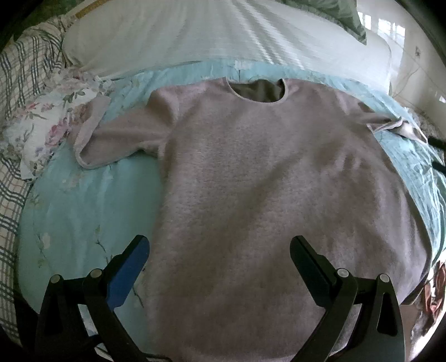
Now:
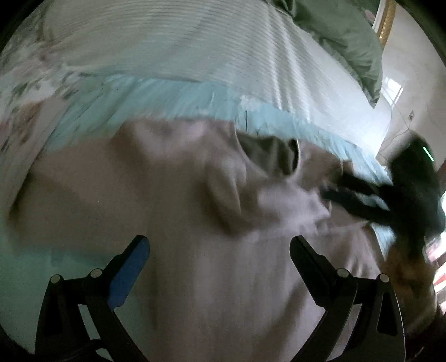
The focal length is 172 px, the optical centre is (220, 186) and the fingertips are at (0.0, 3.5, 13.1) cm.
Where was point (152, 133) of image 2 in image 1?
[170, 93]
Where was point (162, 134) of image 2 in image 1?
[177, 93]
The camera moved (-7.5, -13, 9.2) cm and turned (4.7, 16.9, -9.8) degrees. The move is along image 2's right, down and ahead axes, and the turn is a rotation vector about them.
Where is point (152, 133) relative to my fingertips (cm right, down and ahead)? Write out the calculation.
Match in image 1: (170, 93)
Lens distortion: too large to triangulate
Depth by eye ≈ 20.8 cm
Right of the camera ≈ -9.0 cm
Down from the camera ≈ -7.0 cm
Offset = (right, down, depth) - fingertips = (-9.0, -7.0, 20.8) - (0.0, 3.5, 13.1) = (-9.0, -10.5, 7.7) cm
Between the fingers? no
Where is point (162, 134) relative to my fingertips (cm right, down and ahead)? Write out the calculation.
Match in image 1: (177, 93)
Lens distortion: too large to triangulate
Depth by eye ≈ 22.3 cm
Right of the camera ≈ -8.1 cm
Down from the camera ≈ -7.2 cm
Offset = (right, down, depth) - fingertips = (-8.1, -7.2, 22.3) - (0.0, 3.5, 13.1) = (-8.1, -10.7, 9.2) cm
Between the fingers? no
